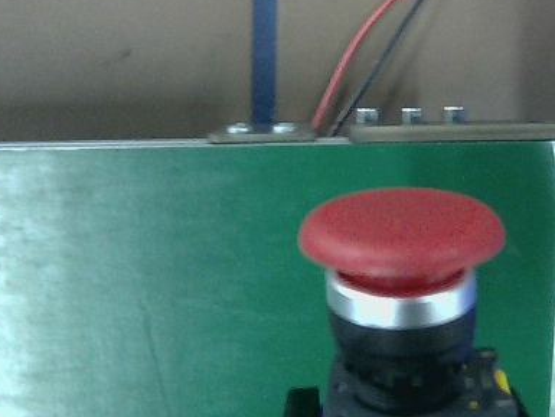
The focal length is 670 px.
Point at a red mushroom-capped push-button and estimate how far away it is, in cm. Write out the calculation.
Position in the image: (398, 241)
Endpoints: (300, 241), (503, 241)
Apparent size = 503 - 300 = 203 px
True size ≈ 4.2 cm
Depth = focal length · true size / apparent size = 670 · 4.2 / 203 = 13.9 cm
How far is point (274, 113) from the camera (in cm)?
28.0
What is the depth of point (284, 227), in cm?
21.6
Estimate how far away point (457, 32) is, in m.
0.28
